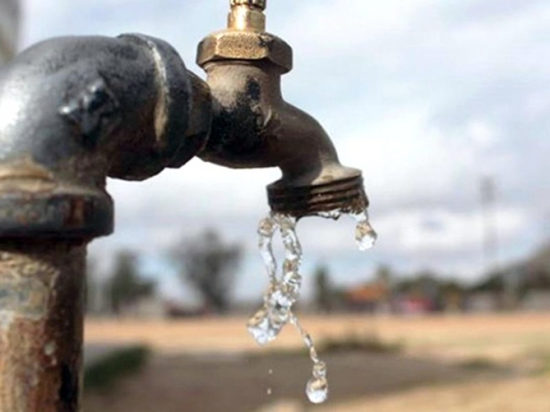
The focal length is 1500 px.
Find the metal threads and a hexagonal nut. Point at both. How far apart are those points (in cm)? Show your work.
Metal threads: pixel (318, 198), depth ≈ 41.0 cm
Hexagonal nut: pixel (245, 48), depth ≈ 41.3 cm
Offset in the image plane ≈ 4.6 cm
Depth offset = 41.3 - 41.0 = 0.3 cm
Total distance = √(offset in the image plane² + depth offset²) = √(4.6² + 0.3²) = 4.6 cm
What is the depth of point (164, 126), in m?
0.370
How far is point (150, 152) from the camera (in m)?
0.375
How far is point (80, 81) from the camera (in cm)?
35.6
